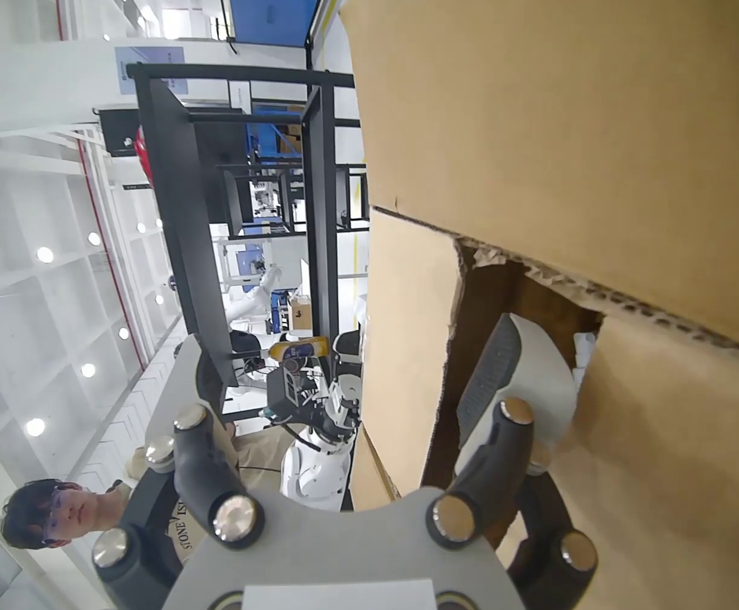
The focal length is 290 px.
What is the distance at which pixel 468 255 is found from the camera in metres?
0.125

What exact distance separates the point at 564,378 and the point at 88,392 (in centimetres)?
588.1

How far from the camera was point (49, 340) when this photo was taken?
3543 millimetres

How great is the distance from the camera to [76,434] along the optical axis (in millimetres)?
3720

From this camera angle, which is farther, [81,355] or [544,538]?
[81,355]

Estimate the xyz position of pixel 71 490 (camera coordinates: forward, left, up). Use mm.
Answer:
(729, 827, -514)

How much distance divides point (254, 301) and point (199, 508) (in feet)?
5.316

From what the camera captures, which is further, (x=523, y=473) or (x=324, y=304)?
(x=324, y=304)

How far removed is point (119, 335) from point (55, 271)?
4.590ft

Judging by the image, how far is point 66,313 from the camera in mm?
3820

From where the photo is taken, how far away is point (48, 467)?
3.263 metres

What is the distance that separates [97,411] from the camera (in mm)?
4131

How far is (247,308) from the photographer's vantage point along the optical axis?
61.31 inches

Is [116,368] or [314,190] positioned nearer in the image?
[314,190]

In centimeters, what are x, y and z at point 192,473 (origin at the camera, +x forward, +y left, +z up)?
(6.5, 4.1, -3.9)

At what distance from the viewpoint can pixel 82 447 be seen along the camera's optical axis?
3766mm

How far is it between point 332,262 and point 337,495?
469 millimetres

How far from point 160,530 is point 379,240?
189 mm

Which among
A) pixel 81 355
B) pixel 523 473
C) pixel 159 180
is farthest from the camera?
pixel 81 355

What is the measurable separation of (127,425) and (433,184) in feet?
18.202

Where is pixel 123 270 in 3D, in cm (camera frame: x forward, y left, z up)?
(453.5, 400.3, 53.3)

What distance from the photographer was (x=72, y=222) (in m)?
4.092

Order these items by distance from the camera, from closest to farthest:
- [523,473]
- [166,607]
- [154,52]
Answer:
[166,607] → [523,473] → [154,52]
